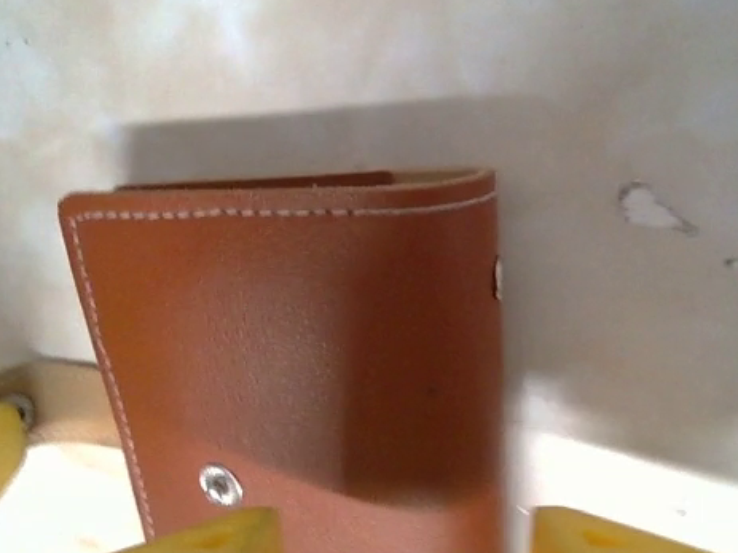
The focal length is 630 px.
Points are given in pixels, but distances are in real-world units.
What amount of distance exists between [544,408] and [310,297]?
0.05 metres

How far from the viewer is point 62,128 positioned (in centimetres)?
12.5

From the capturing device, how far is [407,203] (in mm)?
79

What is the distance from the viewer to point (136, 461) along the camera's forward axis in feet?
0.39

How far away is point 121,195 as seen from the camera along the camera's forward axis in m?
0.10

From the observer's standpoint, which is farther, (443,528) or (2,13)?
(2,13)

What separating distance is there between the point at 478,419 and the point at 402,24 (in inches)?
2.34

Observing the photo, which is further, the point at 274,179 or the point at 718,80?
the point at 274,179

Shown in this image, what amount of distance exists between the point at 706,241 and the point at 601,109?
24 millimetres

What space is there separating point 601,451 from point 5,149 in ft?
0.43

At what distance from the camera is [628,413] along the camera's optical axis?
101mm

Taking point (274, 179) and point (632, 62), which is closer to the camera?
point (632, 62)

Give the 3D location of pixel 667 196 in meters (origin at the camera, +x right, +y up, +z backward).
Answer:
(0.043, 0.011, -0.088)

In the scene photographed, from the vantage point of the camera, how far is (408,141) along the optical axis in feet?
0.33

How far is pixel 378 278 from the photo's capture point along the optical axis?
0.270ft

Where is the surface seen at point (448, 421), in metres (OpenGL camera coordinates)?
(0.011, -0.020, -0.087)

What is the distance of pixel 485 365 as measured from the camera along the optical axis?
8.8 centimetres

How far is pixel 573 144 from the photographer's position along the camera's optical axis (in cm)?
9.1

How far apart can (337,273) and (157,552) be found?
0.134 feet

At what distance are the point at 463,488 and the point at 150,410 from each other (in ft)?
0.19

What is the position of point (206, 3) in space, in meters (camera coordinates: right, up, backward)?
(-0.027, 0.045, -0.105)
